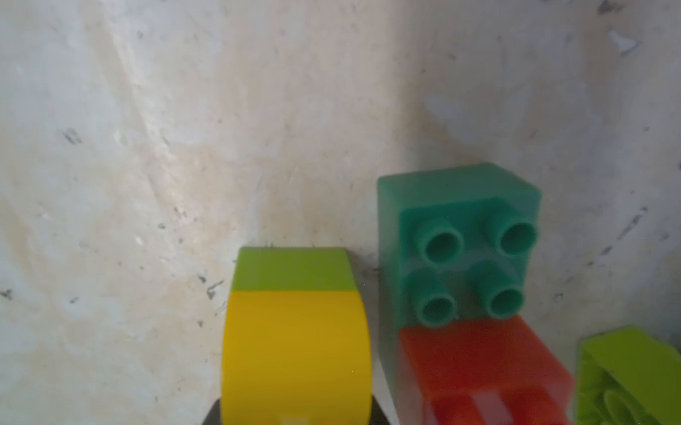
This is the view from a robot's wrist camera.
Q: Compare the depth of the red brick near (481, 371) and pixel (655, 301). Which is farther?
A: pixel (655, 301)
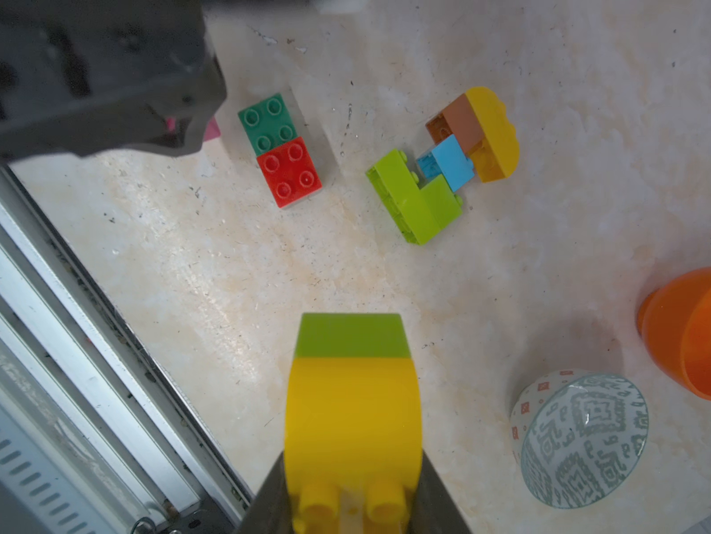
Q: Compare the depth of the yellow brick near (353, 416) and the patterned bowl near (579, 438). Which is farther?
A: patterned bowl
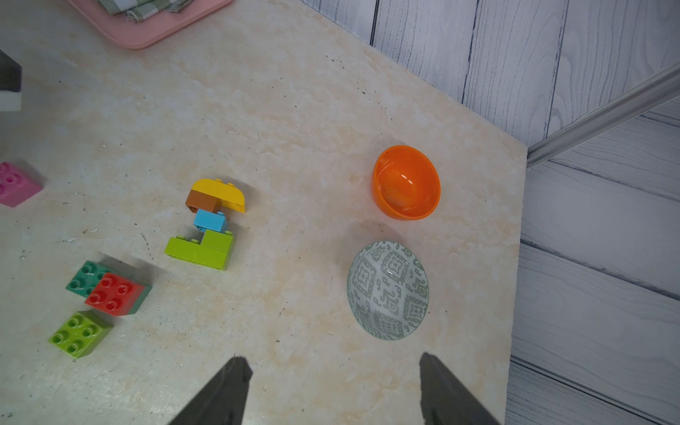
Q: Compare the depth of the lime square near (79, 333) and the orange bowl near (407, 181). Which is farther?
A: orange bowl
